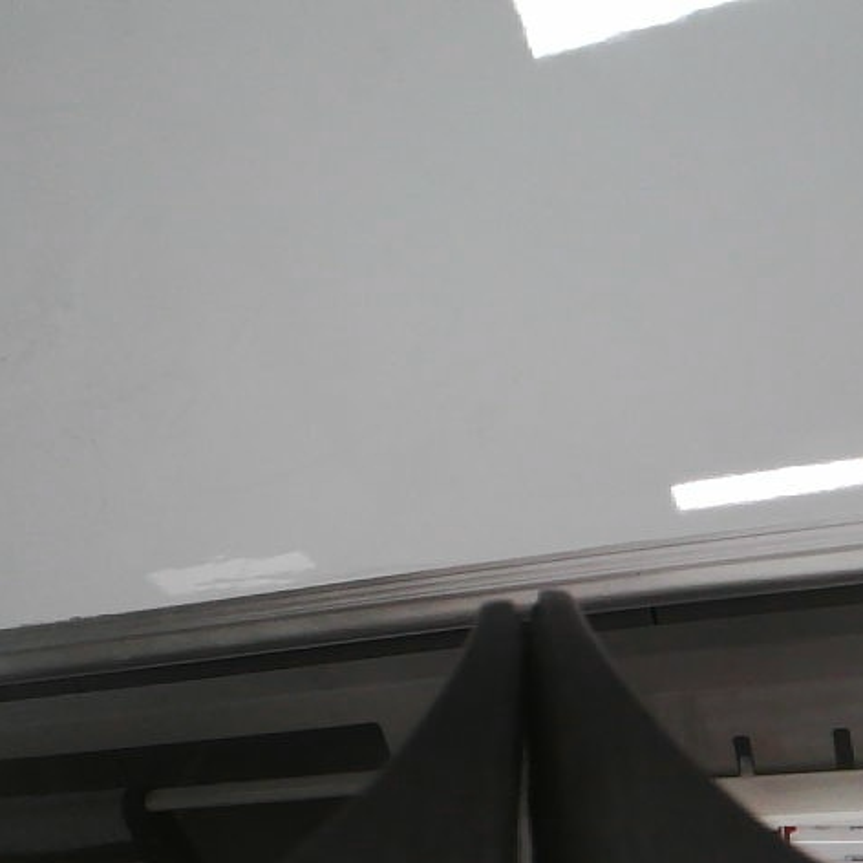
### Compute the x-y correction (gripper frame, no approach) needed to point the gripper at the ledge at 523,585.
1 millimeter left, 91 millimeters down

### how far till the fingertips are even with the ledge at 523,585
about 171 millimeters

